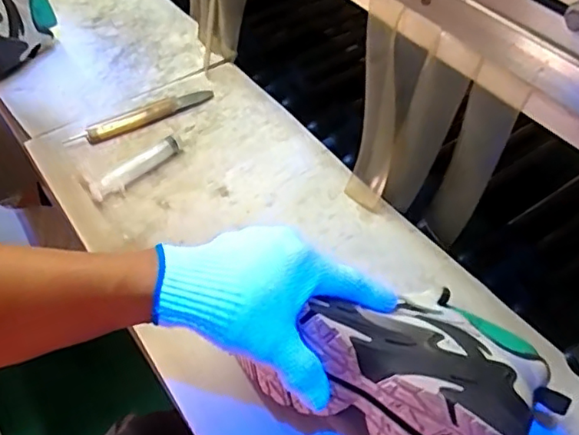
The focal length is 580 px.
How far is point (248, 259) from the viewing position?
1.352 feet

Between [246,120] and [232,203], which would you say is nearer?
[232,203]

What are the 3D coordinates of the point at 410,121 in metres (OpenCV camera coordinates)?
(0.120, -0.094, 0.572)

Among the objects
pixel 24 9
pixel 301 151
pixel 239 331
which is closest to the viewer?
pixel 239 331

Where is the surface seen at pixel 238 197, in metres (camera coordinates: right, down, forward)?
(-0.057, -0.022, 0.651)

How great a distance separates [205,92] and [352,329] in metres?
0.464

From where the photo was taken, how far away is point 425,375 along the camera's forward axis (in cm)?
39.1

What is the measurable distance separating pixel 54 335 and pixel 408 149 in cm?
37.5

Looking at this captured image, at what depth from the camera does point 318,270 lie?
0.422 m

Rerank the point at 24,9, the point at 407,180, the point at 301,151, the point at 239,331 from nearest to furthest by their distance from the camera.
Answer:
the point at 239,331 → the point at 407,180 → the point at 301,151 → the point at 24,9

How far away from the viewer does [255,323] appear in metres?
0.401

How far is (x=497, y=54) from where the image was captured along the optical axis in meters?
0.456

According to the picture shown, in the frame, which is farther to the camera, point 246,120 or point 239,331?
point 246,120

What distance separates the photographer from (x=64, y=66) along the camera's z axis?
2.685 ft

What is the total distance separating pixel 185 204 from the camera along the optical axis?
25.23 inches

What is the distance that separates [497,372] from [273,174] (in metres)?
0.348

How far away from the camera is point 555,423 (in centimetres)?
48.0

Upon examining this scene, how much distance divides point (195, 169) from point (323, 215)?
161mm

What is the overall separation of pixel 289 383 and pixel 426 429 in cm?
9.9

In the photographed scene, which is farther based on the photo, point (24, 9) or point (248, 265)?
point (24, 9)

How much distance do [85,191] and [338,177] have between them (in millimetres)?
286

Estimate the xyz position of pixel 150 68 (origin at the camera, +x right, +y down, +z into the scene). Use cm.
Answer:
(-19.6, -21.0, 82.0)

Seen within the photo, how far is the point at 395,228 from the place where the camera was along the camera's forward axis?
626 mm
